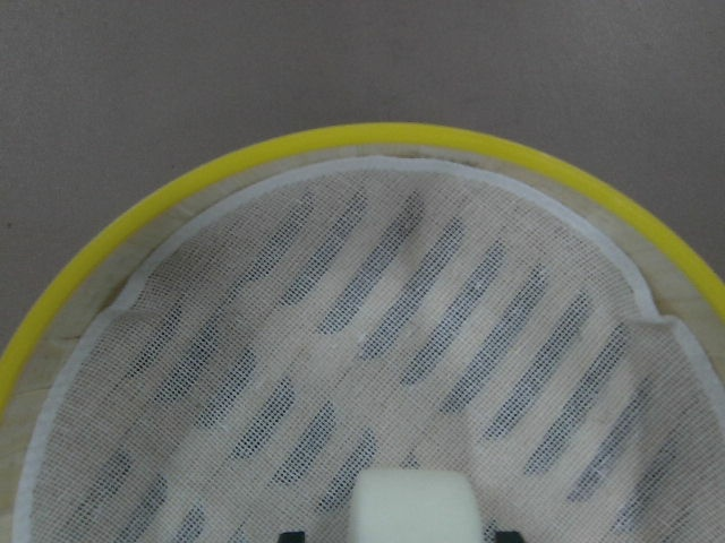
the surface at (517, 372) depth = 17.1cm
proximity winner the surface at (222, 451) vs the surface at (83, 277) = the surface at (83, 277)
the surface at (301, 225) range from camera = 16.9cm
